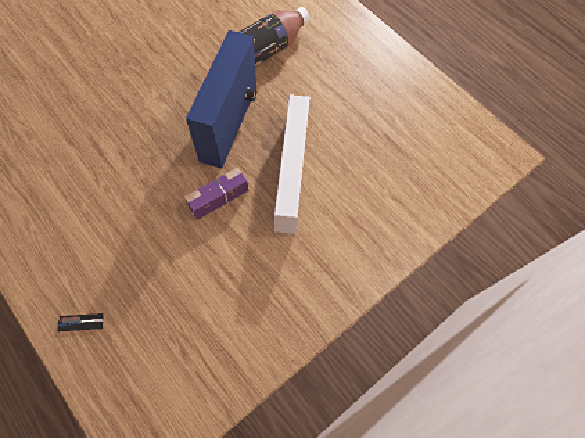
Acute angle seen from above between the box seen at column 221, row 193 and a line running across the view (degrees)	34
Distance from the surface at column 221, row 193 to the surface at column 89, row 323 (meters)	0.266
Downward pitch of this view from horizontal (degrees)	67
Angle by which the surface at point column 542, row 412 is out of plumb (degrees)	0
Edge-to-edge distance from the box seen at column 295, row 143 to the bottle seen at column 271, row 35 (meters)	0.112
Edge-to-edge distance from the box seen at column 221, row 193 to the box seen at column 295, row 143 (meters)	0.050
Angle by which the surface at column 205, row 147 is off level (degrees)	90
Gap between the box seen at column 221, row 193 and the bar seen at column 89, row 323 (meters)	0.193
